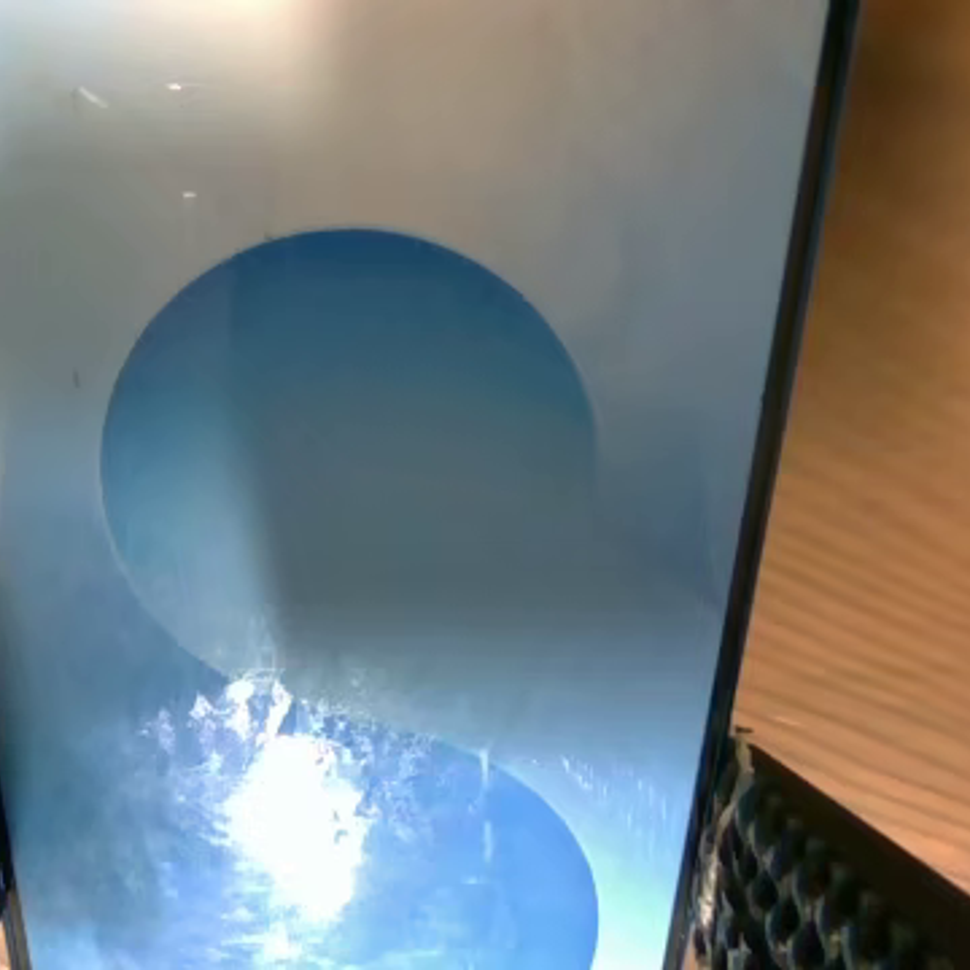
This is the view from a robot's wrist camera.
- Which way is the phone from the hand, and how far along each of the hand's axes?
1: right 0.1 cm, down 5.8 cm, back 0.1 cm 2: right 0.1 cm, up 5.8 cm, back 0.1 cm
- 2: right 0.1 cm, up 5.8 cm, back 0.1 cm
